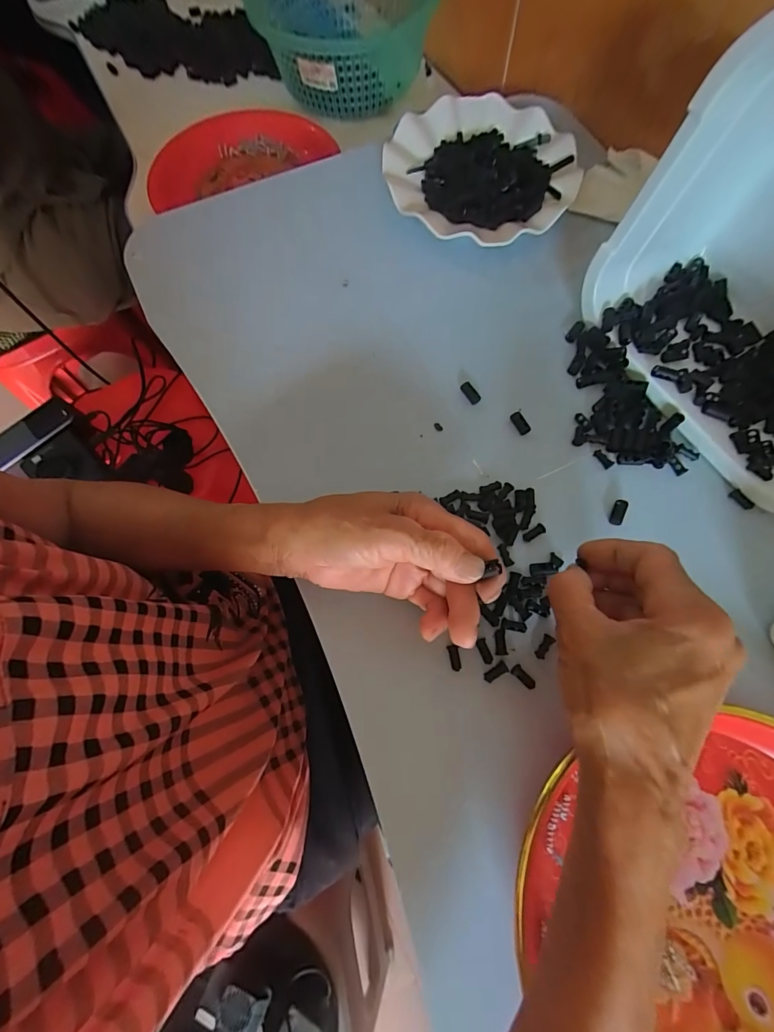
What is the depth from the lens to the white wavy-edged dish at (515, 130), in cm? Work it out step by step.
Edges: (382, 169), (582, 171)
True span across the view ≈ 18.9 cm
Apparent span = √((582 − 382)² + (171 − 169)²) = 200 px
Focal length ≈ 400 px
Distance = focal length × true span / apparent span = 400 × 18.9 / 200 = 37.8 cm
